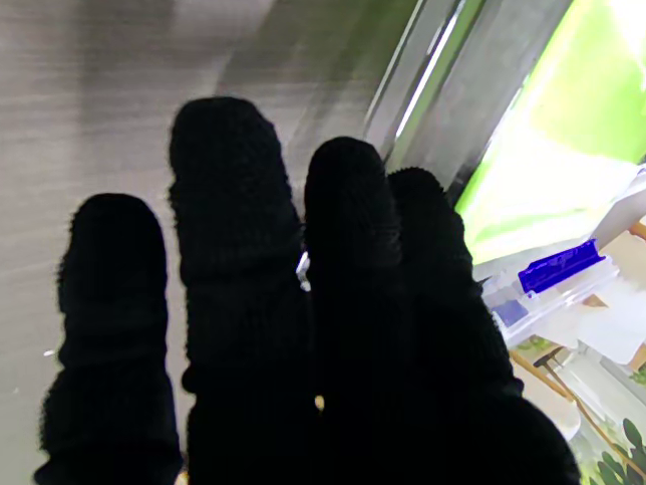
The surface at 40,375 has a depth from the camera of 229 millimeters.
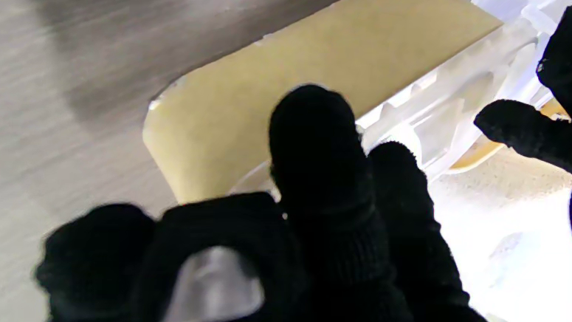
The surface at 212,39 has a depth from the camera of 142 millimeters.
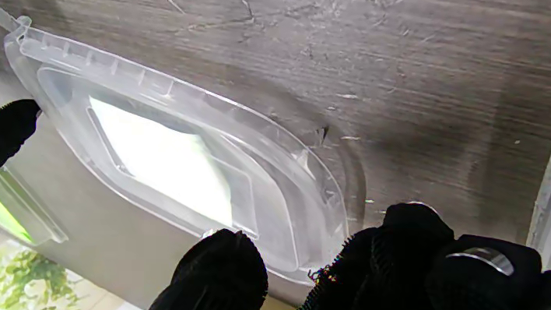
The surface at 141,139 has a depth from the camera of 218 millimeters.
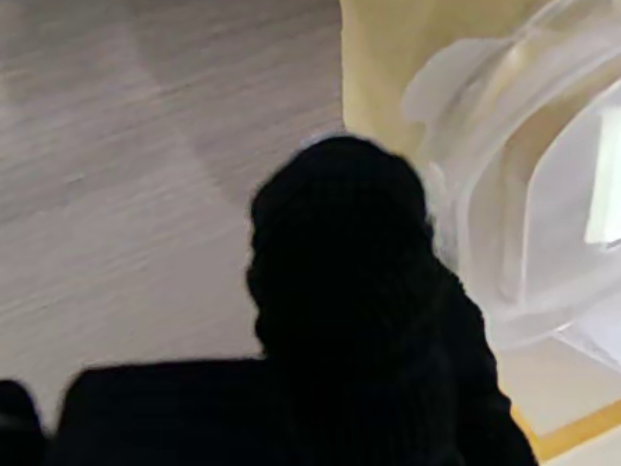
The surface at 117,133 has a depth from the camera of 170 millimeters.
